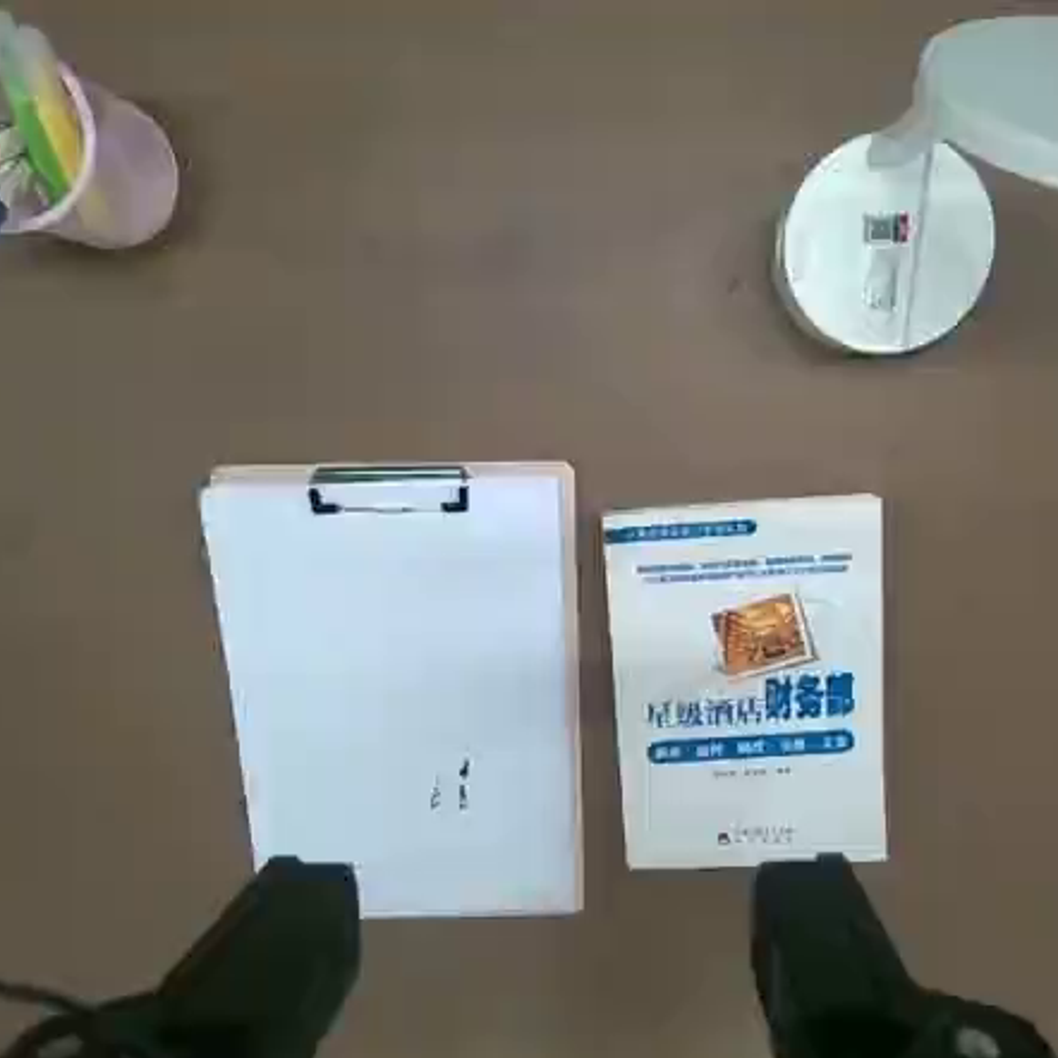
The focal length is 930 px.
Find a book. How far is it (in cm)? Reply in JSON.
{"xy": [745, 680], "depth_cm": 58.5}
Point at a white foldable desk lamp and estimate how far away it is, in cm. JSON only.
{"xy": [886, 242], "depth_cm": 51.2}
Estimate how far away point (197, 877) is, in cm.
62.8
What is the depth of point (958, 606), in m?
0.590
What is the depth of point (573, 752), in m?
0.606
